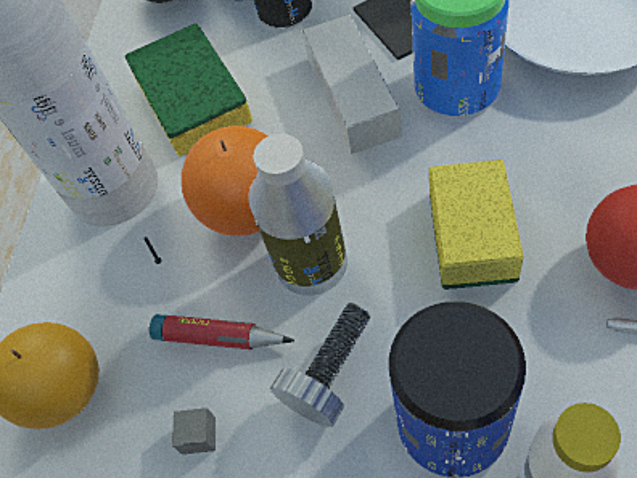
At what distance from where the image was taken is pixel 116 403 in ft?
1.739

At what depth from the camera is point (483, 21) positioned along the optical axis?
531 millimetres

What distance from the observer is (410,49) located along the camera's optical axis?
65.9cm

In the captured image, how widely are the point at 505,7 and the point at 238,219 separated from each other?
0.829ft

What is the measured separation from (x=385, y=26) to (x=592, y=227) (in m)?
0.290

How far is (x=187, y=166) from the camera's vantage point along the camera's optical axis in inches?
21.48

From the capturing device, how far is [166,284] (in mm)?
574

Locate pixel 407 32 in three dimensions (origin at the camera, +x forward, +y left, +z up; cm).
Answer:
(66.9, -8.1, 18.7)

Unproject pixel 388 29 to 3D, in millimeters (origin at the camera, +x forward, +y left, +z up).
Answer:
(675, -64, 191)

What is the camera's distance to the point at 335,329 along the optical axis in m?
0.504

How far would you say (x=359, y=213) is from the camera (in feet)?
1.912

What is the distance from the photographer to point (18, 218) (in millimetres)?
1534
